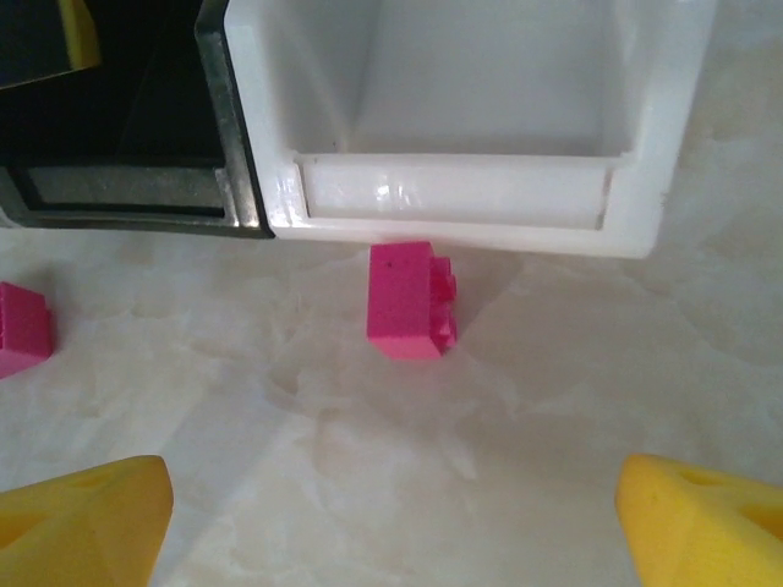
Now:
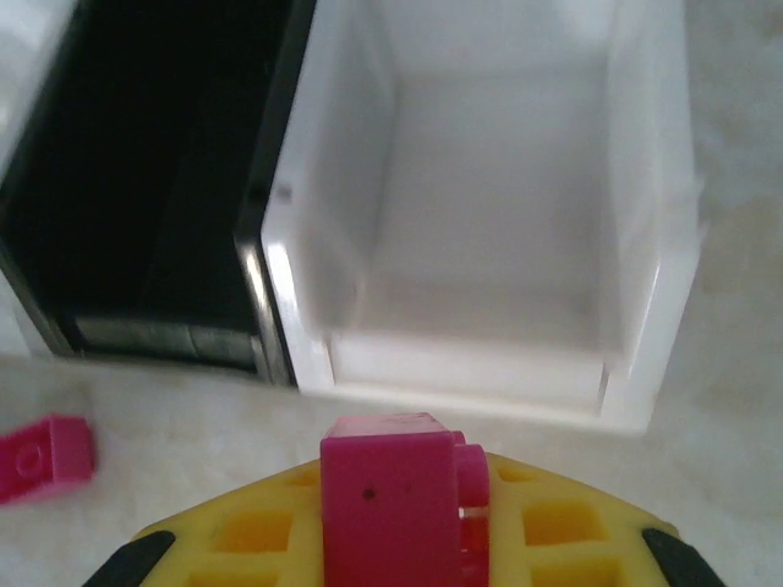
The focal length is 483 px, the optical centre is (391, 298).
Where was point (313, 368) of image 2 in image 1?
[285, 200]
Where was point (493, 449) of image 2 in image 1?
[485, 305]
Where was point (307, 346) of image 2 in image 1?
[278, 171]
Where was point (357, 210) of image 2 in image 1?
[338, 55]
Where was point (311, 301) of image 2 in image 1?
[281, 113]
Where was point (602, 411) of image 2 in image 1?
[604, 223]
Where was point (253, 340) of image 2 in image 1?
[218, 171]
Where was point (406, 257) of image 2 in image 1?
[392, 119]
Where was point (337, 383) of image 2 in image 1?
[312, 217]
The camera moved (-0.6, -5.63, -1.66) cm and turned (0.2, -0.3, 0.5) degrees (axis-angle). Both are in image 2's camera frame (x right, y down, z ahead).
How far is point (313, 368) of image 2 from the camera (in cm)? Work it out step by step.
Same point in image 1: (285, 200)
Lens distortion: small
Without the rotation = (285, 200) rotated by (-0.2, 0.3, -0.5) degrees = (287, 203)
Disparity in y = 203 - 368 = -165 px
Pixels from centre = 203 - 298 = -95 px
Depth = (focal length * move down - pixels from centre * move ahead) / disparity = (483 * (-5.63) - (-95) * (-1.66)) / (-165) = (-2719.29 - 157.7) / (-165) = -2876.99 / (-165) = 17.4 cm
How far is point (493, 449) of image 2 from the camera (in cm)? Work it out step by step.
Same point in image 1: (485, 305)
Lens distortion: small
Without the rotation = (485, 305) rotated by (-0.2, 0.3, -0.5) degrees = (488, 306)
Disparity in y = 306 - 449 = -143 px
Pixels from centre = 306 - 298 = 8 px
Depth = (focal length * move down - pixels from centre * move ahead) / disparity = (483 * (-5.63) - 8 * (-1.66)) / (-143) = (-2719.29 - (-13.28)) / (-143) = -2706.01 / (-143) = 18.9 cm
